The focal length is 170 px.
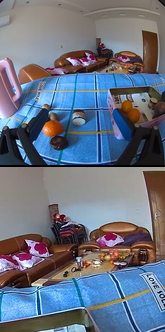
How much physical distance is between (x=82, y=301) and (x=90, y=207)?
13.635 feet

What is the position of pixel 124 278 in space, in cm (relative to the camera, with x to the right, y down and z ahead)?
(8.6, 5.5, 32.7)

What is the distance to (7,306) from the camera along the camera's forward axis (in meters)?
0.278

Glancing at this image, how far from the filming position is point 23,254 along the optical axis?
101.40 inches

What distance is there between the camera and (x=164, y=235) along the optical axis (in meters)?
3.834

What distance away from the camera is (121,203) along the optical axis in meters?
4.015

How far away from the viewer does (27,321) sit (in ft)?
0.754

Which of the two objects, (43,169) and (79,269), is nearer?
(79,269)

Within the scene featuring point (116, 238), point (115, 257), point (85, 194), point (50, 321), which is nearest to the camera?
point (50, 321)

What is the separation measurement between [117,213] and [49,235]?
183.2 cm

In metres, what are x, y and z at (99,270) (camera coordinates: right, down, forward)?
(0.173, 0.200, 1.652)

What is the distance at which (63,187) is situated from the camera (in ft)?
14.416

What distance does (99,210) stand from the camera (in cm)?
420.3

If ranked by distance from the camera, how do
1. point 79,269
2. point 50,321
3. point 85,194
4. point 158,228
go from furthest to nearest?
1. point 85,194
2. point 158,228
3. point 79,269
4. point 50,321

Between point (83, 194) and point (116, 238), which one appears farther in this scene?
point (83, 194)

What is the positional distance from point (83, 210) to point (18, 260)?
250.6 centimetres

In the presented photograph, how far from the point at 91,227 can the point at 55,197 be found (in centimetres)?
130.7

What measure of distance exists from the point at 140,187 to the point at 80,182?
59.74 inches

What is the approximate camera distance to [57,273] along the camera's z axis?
67.49 inches

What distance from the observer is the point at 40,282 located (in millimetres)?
1484

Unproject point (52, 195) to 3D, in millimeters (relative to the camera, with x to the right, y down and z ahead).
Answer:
(-766, -1551, 4526)

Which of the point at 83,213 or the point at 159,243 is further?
the point at 83,213

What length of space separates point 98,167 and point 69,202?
1.266 meters
